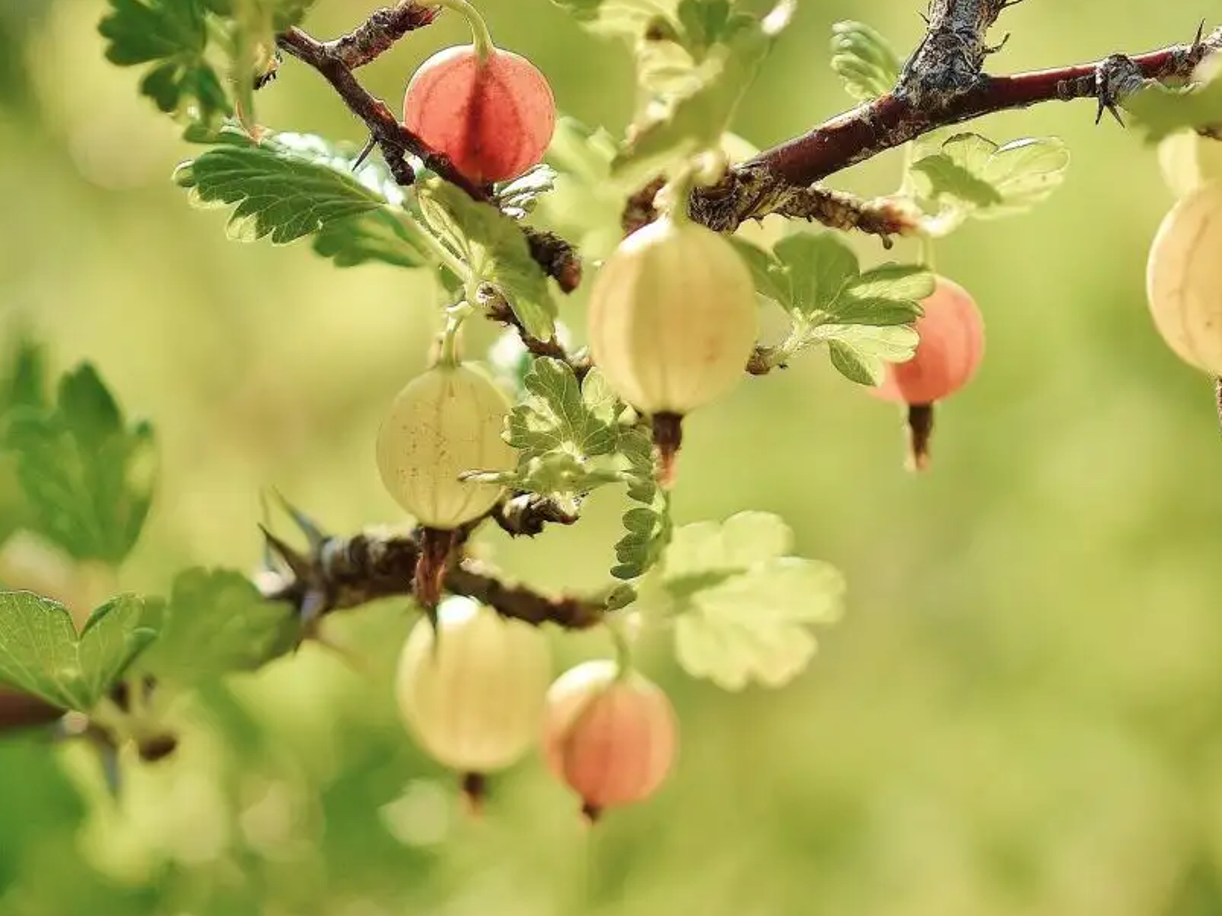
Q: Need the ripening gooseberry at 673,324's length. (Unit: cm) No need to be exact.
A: 2
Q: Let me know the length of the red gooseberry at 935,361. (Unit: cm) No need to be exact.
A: 2
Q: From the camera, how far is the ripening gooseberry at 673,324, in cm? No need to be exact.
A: 22
